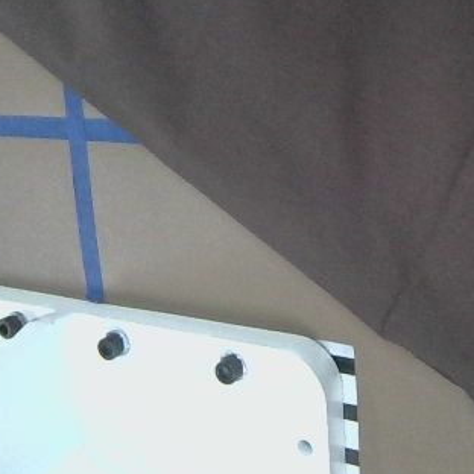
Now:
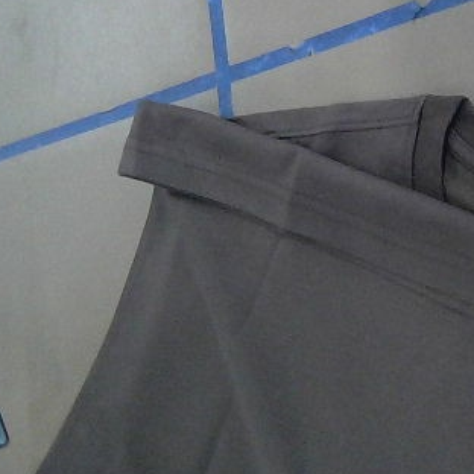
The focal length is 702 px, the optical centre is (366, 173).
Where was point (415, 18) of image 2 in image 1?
out of view
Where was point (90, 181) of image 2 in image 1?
out of view
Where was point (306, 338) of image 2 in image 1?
out of view
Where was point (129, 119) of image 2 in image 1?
out of view
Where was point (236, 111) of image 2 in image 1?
out of view
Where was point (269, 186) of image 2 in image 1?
out of view
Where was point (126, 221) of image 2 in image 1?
out of view
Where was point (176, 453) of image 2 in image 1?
out of view
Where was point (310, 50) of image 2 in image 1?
out of view
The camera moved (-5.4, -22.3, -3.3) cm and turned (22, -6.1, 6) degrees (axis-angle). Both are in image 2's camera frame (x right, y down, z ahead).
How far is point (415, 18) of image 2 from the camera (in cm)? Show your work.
Match in image 1: out of view, so can't triangulate
Depth ≈ 34.9 cm
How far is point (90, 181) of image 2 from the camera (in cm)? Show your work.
Match in image 1: out of view, so can't triangulate
Depth ≈ 45.0 cm
